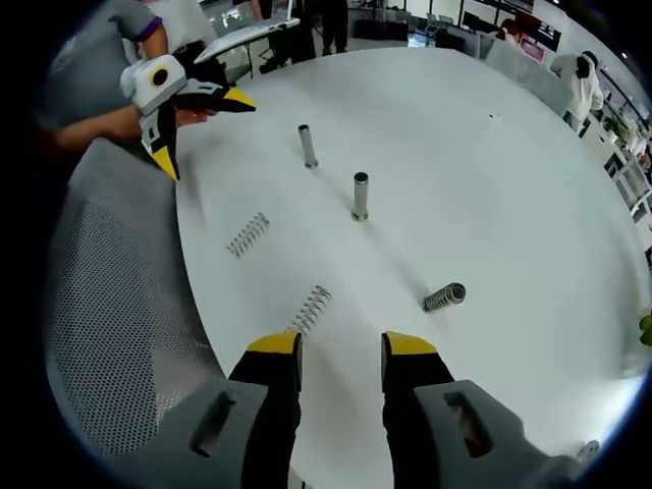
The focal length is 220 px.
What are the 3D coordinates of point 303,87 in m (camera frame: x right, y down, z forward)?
(-0.066, -0.326, 0.370)

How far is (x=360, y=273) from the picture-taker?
187 mm

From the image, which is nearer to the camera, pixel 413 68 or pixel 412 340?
pixel 412 340

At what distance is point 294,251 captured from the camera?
0.661ft

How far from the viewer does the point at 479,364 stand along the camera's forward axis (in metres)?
0.138

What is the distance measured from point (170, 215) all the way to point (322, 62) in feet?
1.793

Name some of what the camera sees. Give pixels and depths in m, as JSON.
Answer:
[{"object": "sprung pin", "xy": [445, 295], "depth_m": 0.130}, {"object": "loose spring", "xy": [311, 307], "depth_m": 0.177}]

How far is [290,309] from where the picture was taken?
17.7cm

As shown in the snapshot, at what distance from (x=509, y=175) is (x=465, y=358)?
0.860 feet

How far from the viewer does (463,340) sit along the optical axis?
15.0 centimetres

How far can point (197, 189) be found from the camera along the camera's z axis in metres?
0.255

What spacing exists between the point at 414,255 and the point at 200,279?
0.218 meters

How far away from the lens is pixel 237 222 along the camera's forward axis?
0.222 m

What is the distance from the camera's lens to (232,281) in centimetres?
19.2

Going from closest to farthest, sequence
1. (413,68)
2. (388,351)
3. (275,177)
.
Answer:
(388,351)
(275,177)
(413,68)

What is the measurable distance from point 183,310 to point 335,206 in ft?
0.712

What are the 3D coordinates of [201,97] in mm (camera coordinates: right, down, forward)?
(-161, -174, 181)

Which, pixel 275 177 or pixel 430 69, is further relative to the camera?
pixel 430 69
